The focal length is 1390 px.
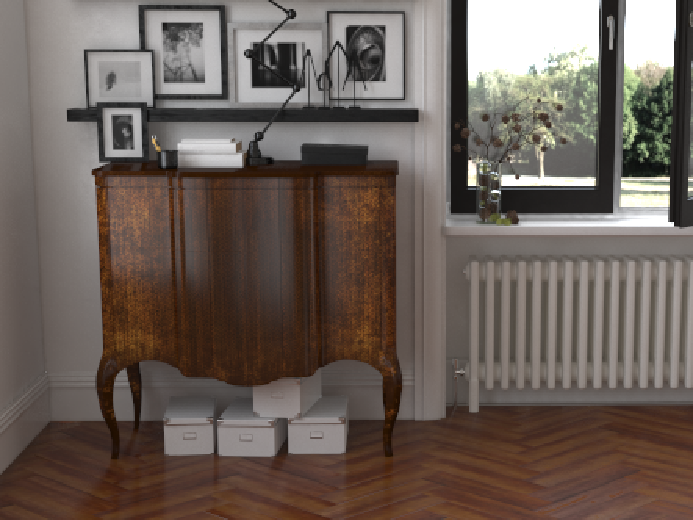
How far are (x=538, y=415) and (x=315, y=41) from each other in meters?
2.00

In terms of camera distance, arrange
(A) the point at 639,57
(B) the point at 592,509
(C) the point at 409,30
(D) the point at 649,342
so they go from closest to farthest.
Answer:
(B) the point at 592,509, (C) the point at 409,30, (D) the point at 649,342, (A) the point at 639,57

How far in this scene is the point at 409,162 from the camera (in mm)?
6255

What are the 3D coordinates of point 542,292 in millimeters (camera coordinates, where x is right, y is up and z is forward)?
(952, -156, 6704)

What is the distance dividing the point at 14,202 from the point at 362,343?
5.25 ft

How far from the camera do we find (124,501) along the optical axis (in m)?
5.29

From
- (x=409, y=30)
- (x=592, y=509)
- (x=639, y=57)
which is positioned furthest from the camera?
(x=639, y=57)

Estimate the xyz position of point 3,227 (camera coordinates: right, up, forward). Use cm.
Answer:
(-140, 13, 584)

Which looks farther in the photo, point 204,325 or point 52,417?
point 52,417

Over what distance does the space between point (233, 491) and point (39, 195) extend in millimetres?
1773

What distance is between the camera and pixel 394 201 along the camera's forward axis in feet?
18.6

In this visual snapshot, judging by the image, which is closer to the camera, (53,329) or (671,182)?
(671,182)

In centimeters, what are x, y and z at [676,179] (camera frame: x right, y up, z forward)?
(143, 35, 594)

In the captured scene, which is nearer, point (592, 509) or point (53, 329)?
point (592, 509)

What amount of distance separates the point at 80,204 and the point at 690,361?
2.91 meters

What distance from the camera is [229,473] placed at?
562 centimetres

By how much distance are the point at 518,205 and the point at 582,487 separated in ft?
5.39

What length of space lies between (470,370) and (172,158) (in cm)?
178

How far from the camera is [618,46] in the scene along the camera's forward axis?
6.41 m

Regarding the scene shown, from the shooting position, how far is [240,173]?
5.58 metres

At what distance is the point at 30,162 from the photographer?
6.27m

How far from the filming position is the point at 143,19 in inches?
243

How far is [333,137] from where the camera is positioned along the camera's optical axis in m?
6.25
